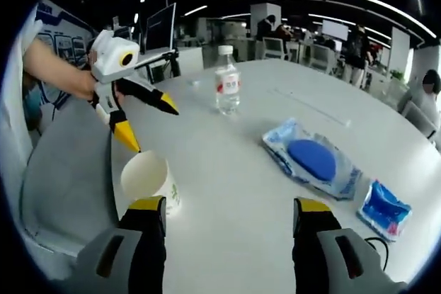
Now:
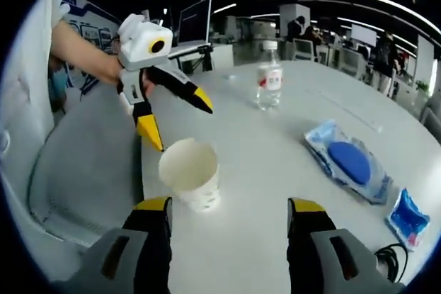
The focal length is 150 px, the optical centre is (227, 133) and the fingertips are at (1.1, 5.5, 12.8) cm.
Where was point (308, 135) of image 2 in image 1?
[266, 136]
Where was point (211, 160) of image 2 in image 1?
[162, 171]
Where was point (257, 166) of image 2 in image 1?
[215, 171]
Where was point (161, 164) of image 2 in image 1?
[122, 176]
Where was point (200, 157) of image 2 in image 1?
[153, 169]
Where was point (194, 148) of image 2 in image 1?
[149, 161]
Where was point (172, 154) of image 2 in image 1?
[130, 167]
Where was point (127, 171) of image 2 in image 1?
[100, 181]
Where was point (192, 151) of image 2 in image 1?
[147, 164]
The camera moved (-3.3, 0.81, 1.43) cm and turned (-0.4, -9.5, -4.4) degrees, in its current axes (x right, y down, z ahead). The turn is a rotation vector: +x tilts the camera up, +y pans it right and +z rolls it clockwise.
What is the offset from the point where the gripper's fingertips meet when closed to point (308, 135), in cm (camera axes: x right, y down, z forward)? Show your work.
In image 1: (266, 136)
Lens distortion: too large to triangulate
Depth by eye ≈ 26.3 cm
Right of the camera ≈ 16.0 cm
Down from the camera ≈ 0.4 cm
Offset = (right, down, depth) − fingertips = (16.0, 0.4, 26.3) − (1.1, 5.5, 12.8) = (14.9, -5.1, 13.5) cm
Is that point where the fingertips would close? no
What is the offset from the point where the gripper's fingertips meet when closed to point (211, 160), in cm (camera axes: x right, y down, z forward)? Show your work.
In image 1: (162, 171)
Lens distortion: too large to triangulate
Depth by eye ≈ 15.7 cm
Right of the camera = (x − centre x) × depth ÷ focal length = (211 − 227) × 15.7 ÷ 150 = -1.7 cm
Down from the camera = (y − centre y) × depth ÷ focal length = (160 − 133) × 15.7 ÷ 150 = 2.8 cm
Offset = (right, down, depth) − fingertips = (-1.7, 2.8, 15.7) − (1.1, 5.5, 12.8) = (-2.8, -2.7, 2.9) cm
Is that point where the fingertips would close? no
